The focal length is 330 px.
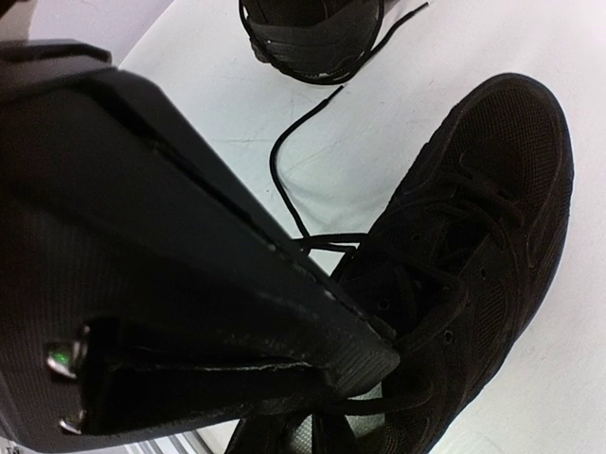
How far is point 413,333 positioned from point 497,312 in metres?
0.05

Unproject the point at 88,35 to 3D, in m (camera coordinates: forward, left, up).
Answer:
(0.386, 0.331, 0.307)

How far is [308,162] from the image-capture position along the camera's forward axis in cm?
24.2

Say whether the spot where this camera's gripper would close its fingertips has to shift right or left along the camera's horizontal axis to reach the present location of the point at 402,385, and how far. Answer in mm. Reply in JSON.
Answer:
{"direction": "right", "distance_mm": 31}

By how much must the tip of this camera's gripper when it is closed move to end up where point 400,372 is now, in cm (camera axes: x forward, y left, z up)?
(-0.2, -3.0, 0.6)

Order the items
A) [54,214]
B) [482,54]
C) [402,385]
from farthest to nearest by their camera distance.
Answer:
[482,54] → [402,385] → [54,214]

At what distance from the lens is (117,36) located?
16.53 inches

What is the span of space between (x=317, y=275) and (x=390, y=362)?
0.03 metres

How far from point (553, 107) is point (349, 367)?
16.2 cm

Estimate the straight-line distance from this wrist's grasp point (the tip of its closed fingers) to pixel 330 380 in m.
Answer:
0.04

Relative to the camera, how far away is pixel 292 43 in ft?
0.70

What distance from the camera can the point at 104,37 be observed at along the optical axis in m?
0.41

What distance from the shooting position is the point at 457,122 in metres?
0.14

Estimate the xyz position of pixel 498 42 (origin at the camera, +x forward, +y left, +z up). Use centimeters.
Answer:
(19.6, -16.1, 14.7)

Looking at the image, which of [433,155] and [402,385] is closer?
[402,385]

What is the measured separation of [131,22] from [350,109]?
17.33 inches

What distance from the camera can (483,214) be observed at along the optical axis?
0.11m

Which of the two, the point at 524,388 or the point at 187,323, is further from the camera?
the point at 524,388

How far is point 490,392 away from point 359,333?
0.17m

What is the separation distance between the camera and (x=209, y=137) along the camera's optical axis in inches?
11.57

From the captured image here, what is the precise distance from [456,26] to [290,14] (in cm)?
14.1

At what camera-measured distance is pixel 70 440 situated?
0.131 feet

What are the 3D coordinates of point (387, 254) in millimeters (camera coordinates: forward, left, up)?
(122, -35, -11)

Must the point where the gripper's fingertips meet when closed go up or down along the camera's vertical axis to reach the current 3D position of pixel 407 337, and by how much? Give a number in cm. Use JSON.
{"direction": "up", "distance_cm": 1.8}

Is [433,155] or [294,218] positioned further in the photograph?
[294,218]

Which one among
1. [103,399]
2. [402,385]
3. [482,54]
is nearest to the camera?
[103,399]

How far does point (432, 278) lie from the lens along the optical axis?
0.10 m
